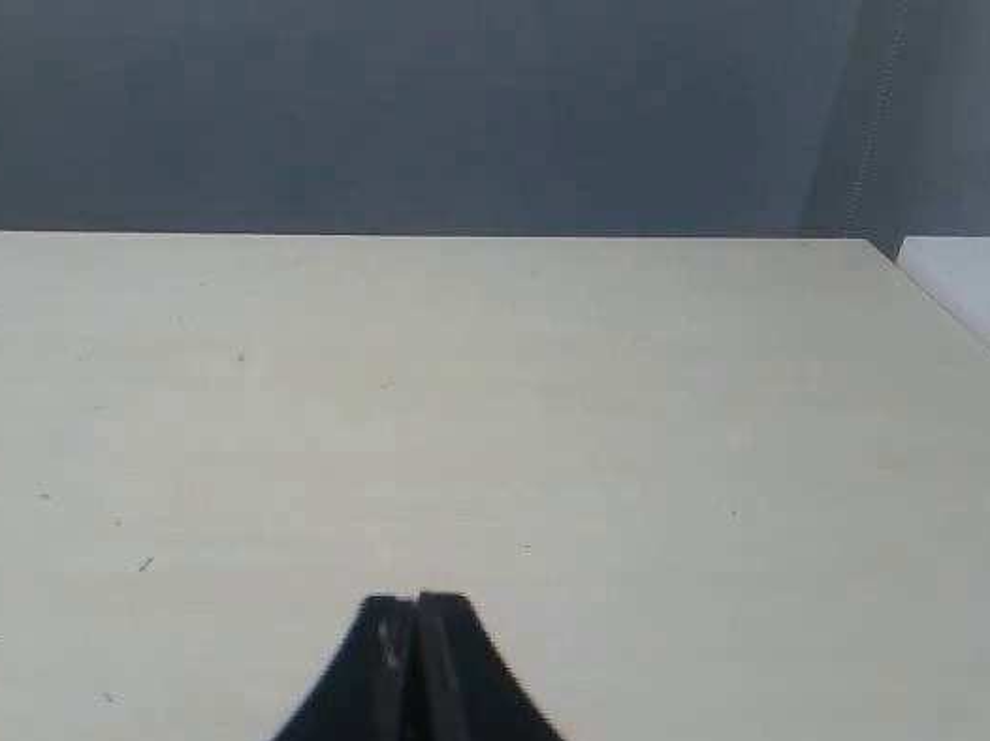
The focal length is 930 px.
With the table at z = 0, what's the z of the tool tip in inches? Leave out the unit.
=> 6.9
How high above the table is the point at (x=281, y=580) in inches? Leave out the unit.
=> 0.0
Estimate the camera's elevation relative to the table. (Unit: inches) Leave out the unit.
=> 10.6
